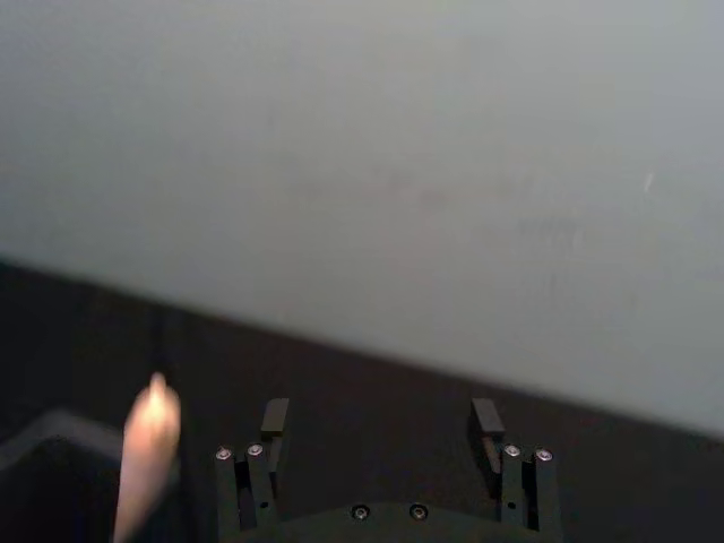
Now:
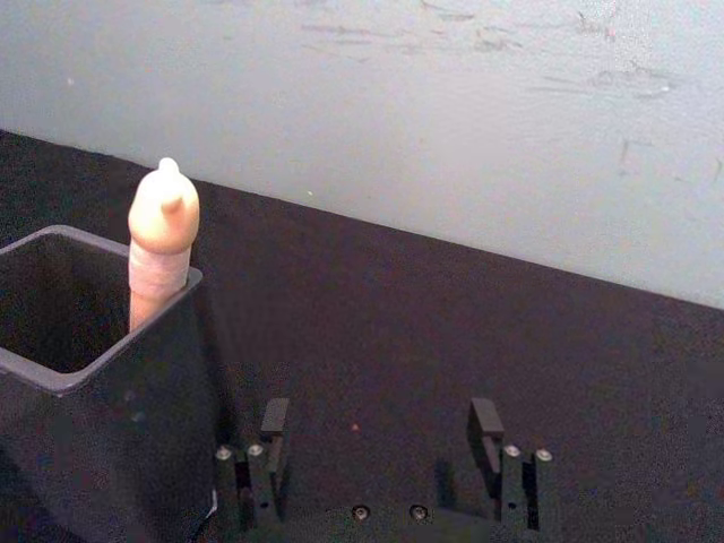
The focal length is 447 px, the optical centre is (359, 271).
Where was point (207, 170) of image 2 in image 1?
[176, 296]
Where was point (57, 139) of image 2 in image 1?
[31, 265]
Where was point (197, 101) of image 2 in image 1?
[169, 237]
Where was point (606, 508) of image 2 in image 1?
out of view
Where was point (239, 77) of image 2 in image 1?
[208, 219]
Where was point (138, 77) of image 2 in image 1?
[115, 215]
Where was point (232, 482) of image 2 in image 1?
on the gripper
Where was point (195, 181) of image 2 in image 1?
[164, 307]
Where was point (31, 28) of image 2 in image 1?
[18, 173]
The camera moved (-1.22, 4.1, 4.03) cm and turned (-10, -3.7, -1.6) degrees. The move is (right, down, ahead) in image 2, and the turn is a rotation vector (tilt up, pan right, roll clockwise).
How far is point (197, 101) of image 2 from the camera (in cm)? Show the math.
Match in image 1: (169, 237)
Lens distortion: small
With the camera's turn undone = (169, 237) rotated by (10, 3.7, 1.6) degrees = (199, 154)
Shift in y = 154 - 101 = 53 px
Pixels from centre = 154 - 271 = -117 px
Depth = (focal length * move down - pixels from centre * move ahead) / shift = (447 * 4.1 - (-117) * 4.03) / 53 = (1832.7 - (-471.51)) / 53 = 2304.21 / 53 = 43.5 cm
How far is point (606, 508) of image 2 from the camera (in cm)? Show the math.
Match in image 1: out of view, so can't triangulate
Estimated depth: about 21.8 cm
